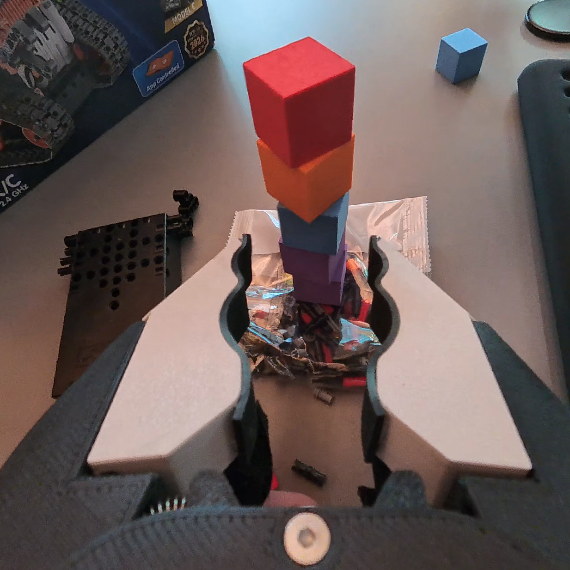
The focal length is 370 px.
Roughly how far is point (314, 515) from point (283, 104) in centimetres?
9.4

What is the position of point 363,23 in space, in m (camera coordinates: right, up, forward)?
(0.078, 0.255, 0.353)

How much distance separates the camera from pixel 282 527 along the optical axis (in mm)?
51

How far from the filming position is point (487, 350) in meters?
0.081

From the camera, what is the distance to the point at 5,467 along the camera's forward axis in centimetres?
6.5

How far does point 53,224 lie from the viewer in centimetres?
28.4

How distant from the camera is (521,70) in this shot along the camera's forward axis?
0.288 meters

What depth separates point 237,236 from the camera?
248 mm

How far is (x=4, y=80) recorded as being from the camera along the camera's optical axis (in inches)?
9.90

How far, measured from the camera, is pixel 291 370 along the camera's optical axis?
7.68 inches

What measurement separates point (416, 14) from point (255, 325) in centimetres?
34.7

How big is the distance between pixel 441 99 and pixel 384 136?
0.198ft

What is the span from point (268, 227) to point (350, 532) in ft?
0.687

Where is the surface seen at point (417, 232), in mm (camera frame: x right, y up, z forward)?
(82, 32, 220)

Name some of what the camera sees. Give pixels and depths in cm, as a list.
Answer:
- blue toy box [10,4]: 23.3 cm
- light blue cube [461,55]: 27.2 cm
- black perforated plate [121,297]: 21.3 cm
